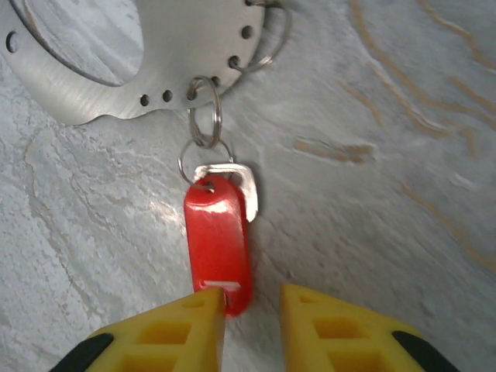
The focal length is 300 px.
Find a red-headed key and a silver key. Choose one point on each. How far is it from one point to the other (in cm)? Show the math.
Red-headed key: pixel (214, 212), depth ≈ 9.8 cm
Silver key: pixel (249, 187), depth ≈ 10.0 cm
Offset in the image plane ≈ 1.4 cm
Depth offset = 10.0 - 9.8 = 0.2 cm
Distance = √(offset in the image plane² + depth offset²) = √(1.4² + 0.2²) = 1.4 cm
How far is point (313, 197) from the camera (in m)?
0.095
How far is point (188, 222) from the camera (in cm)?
10.1
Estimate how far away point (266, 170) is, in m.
0.099
